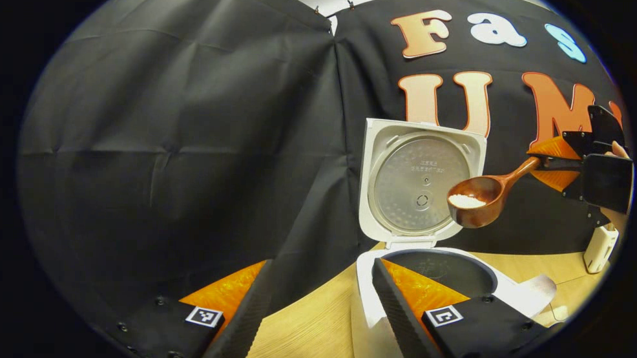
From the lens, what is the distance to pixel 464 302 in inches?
2.50

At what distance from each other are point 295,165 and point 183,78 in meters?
0.534

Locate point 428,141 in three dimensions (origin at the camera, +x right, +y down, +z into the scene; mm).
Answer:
(198, -76, 329)

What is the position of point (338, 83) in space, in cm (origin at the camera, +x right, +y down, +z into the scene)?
(10.2, -55.1, 94.8)

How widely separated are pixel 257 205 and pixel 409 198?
48.7cm

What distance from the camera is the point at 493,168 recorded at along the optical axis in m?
0.485

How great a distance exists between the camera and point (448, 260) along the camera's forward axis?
324mm

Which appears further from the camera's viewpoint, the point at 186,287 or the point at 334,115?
the point at 334,115

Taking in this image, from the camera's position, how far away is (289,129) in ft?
2.487

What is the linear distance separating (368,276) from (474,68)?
788 millimetres

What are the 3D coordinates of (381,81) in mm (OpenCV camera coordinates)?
(281, -495, 803)

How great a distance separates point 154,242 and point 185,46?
0.680m

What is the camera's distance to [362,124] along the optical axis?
87.8 cm

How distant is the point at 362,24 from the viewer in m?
0.840

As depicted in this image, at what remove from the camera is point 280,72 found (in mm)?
711

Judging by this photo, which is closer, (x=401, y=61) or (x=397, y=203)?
(x=397, y=203)

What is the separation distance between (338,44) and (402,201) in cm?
111.7

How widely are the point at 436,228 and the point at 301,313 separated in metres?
0.347

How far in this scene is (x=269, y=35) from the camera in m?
0.672

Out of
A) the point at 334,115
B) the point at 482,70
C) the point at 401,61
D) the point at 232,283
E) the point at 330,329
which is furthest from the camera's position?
the point at 334,115

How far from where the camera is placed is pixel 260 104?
64.7 cm

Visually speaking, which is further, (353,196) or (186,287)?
(353,196)

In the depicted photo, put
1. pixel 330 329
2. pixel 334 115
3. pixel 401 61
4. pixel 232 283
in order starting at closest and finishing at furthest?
1. pixel 232 283
2. pixel 330 329
3. pixel 401 61
4. pixel 334 115
